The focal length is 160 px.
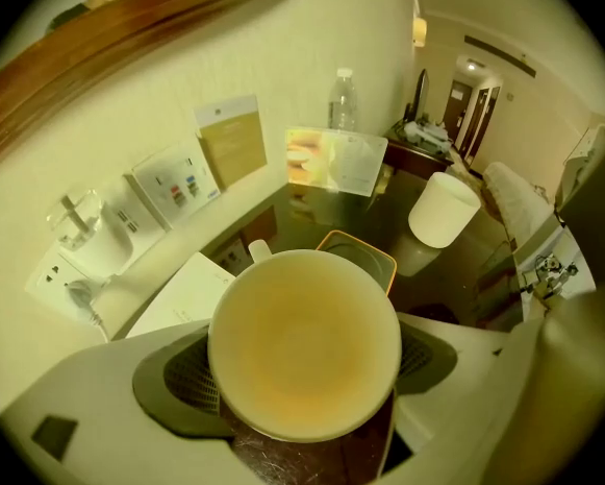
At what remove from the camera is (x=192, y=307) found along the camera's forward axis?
0.523ft

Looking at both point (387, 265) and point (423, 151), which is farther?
point (423, 151)

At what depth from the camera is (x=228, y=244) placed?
0.735 feet

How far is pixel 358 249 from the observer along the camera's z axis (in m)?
0.19

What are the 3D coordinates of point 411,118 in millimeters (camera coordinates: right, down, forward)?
(775, -866, 803)

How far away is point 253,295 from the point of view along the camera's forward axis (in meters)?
0.09

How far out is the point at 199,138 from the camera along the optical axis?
15.1cm

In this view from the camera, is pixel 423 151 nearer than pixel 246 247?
No

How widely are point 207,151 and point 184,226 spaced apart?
107 millimetres

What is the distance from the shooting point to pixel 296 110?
0.818 ft

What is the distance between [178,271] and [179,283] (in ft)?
0.06

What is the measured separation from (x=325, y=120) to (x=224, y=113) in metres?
0.27

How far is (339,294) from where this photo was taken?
91 millimetres

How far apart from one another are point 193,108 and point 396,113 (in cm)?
156.5

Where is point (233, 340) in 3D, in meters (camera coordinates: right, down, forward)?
(-0.036, 0.052, 0.071)

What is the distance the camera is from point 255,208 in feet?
0.91

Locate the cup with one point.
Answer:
[303, 345]

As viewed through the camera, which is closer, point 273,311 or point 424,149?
point 273,311
